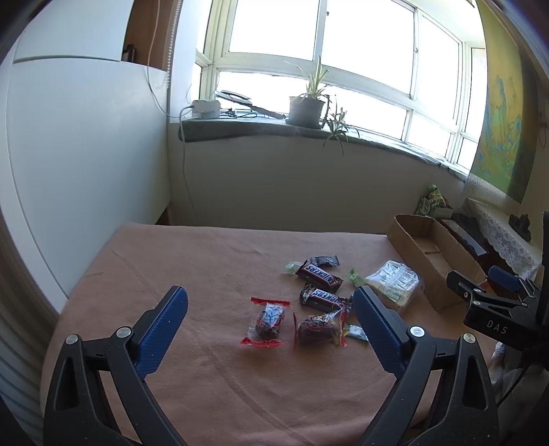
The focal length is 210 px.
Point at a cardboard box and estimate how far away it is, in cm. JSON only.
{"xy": [424, 243], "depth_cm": 46.3}
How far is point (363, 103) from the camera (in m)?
1.294
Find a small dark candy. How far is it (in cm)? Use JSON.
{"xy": [328, 282], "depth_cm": 32.6}
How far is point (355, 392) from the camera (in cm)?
18.3
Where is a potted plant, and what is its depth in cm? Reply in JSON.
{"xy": [305, 107], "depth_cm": 67.2}
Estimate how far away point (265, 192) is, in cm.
80.7
